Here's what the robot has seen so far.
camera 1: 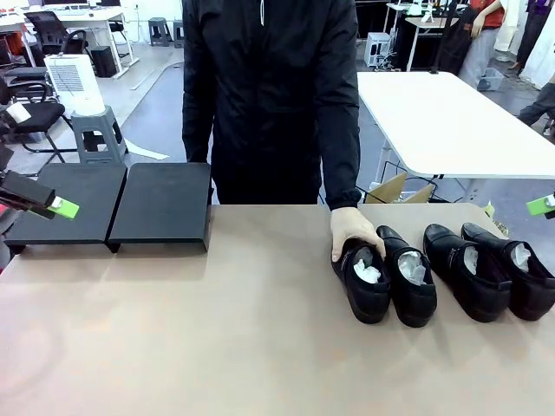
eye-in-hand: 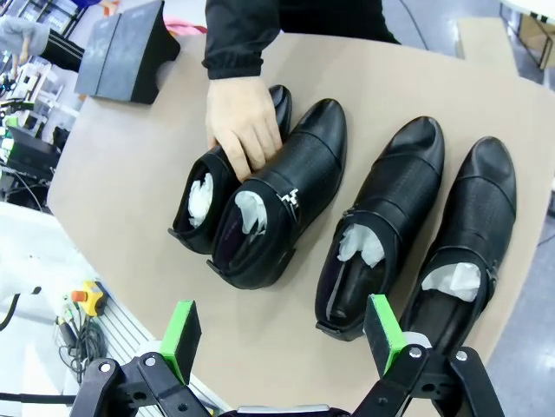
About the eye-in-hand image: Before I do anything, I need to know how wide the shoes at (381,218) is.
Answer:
Somewhere near 7.1 centimetres.
